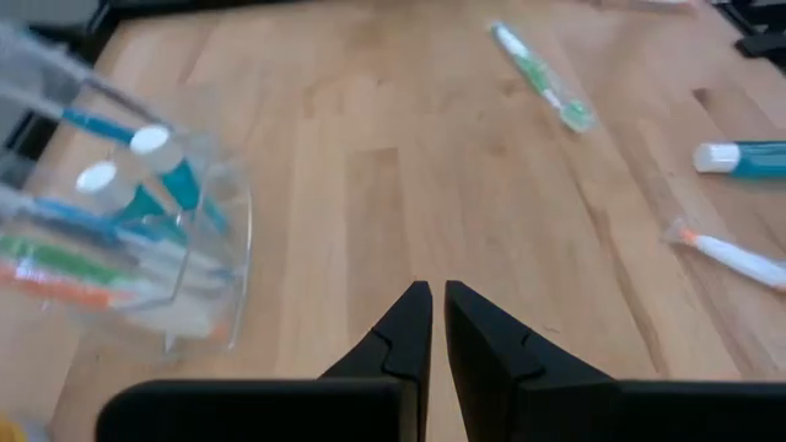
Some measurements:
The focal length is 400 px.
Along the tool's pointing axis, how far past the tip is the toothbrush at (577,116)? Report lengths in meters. 0.274m
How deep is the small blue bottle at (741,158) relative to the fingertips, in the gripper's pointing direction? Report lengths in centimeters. 20.3cm
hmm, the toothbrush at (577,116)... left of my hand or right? Right
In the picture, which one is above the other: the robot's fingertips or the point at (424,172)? The point at (424,172)
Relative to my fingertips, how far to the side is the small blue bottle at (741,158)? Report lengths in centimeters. Right 25.1cm
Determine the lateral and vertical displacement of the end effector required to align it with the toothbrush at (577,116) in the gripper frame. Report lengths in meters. Right 0.153m, up 0.026m
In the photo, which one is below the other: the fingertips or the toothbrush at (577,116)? The fingertips
